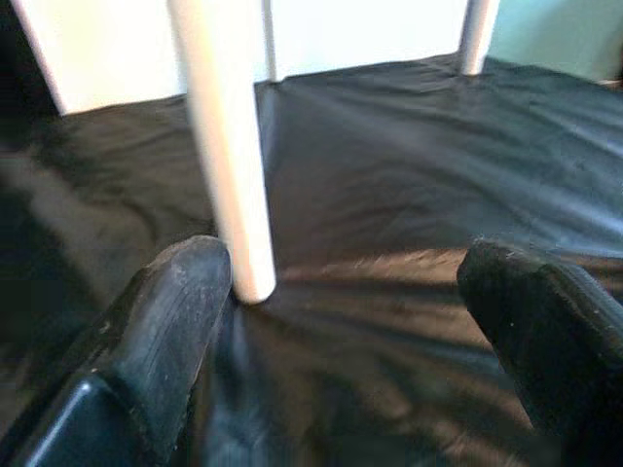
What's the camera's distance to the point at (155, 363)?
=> 2.4 in
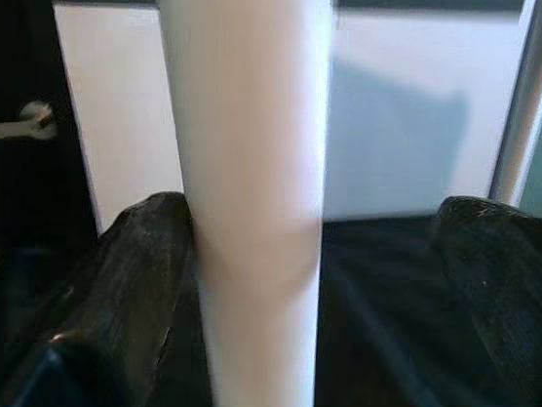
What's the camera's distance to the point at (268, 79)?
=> 2.9 in
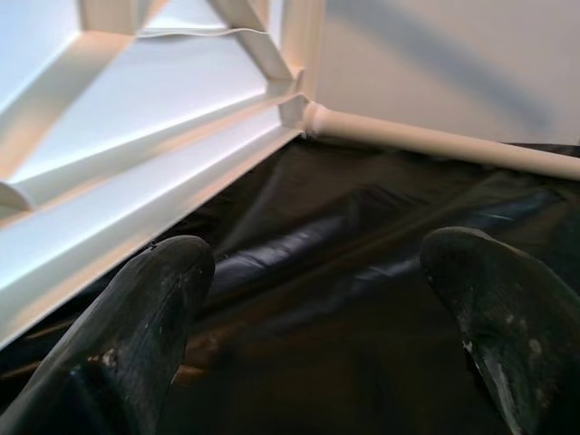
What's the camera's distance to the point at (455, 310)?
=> 3.3 in
